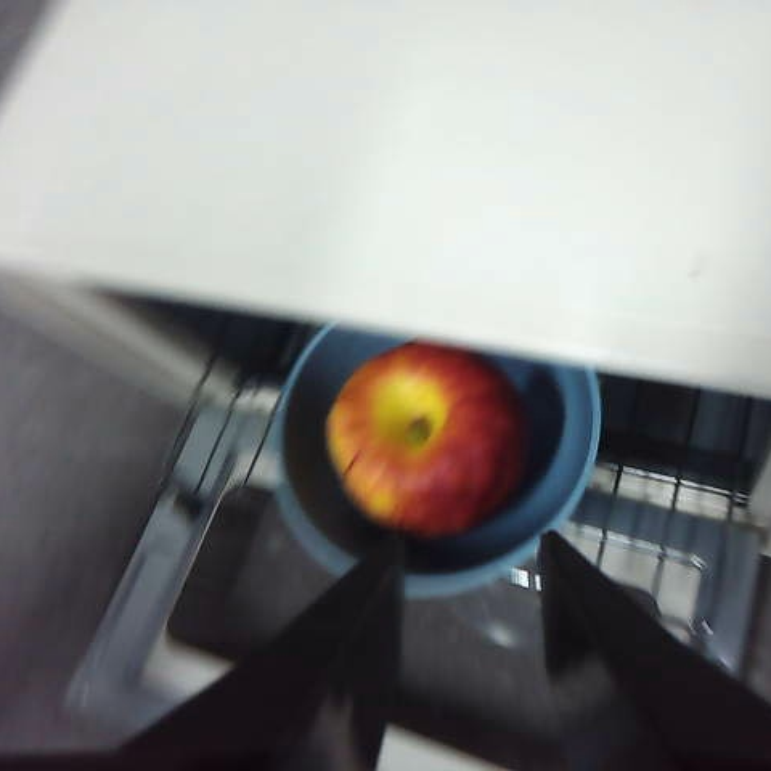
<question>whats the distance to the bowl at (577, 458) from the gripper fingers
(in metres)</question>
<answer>0.126</answer>
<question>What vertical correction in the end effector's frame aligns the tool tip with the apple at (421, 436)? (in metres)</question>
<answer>down 0.034</answer>
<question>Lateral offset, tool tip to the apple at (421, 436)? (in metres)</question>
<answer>left 0.017</answer>
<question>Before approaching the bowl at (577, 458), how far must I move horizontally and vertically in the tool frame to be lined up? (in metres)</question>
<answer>right 0.036 and down 0.040</answer>
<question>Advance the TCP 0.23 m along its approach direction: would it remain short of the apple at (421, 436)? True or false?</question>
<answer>false</answer>
